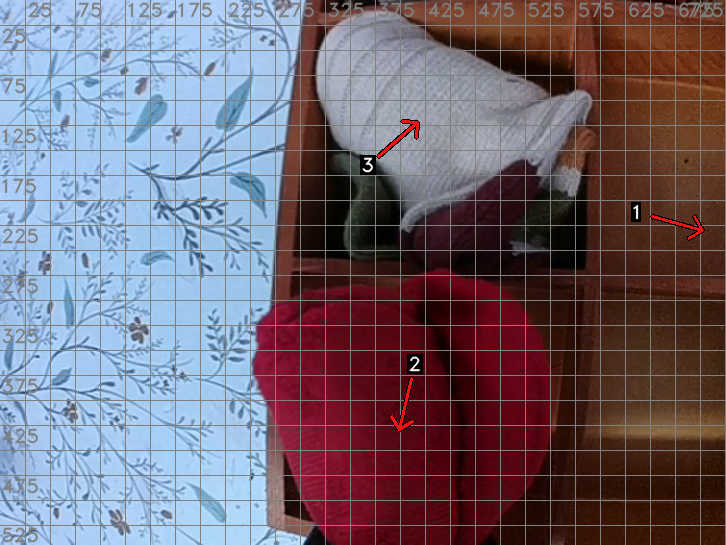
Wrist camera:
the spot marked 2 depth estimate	6.5 cm
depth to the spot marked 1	13.4 cm
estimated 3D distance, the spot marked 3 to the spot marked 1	10.9 cm
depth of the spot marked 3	12.0 cm
